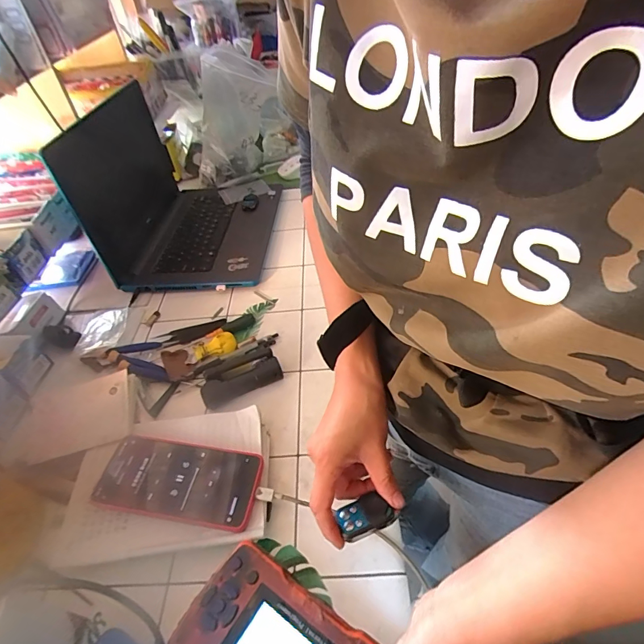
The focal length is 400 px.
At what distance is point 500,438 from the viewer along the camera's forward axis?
28.3cm

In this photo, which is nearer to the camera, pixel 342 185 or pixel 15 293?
pixel 342 185

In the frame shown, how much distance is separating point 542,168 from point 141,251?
725 mm

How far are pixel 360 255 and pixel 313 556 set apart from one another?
0.300m

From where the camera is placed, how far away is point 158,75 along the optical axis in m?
0.893

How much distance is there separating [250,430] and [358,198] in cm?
32.2

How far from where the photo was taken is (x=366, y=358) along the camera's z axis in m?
0.339

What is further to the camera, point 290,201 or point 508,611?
point 290,201

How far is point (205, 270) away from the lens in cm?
68.4

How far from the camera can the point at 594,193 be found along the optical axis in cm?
14.1

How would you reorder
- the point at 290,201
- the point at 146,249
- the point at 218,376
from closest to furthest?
the point at 218,376, the point at 146,249, the point at 290,201

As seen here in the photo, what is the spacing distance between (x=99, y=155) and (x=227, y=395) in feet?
1.537

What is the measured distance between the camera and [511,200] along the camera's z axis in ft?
0.542

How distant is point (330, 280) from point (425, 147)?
7.80 inches

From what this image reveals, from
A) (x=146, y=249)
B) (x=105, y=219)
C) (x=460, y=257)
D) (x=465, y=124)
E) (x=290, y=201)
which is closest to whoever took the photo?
(x=465, y=124)

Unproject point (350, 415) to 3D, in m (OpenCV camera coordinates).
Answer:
(0.023, 0.077, 0.328)

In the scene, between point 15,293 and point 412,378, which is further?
point 15,293

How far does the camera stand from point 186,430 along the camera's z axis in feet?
1.507

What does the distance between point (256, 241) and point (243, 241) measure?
1.08 inches

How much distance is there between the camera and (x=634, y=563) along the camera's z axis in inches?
7.60

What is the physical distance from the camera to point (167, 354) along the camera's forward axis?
554mm

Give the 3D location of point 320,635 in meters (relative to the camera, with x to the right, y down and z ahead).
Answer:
(-0.001, 0.240, 0.306)

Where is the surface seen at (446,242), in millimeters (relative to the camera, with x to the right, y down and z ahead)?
(61, -39, 194)
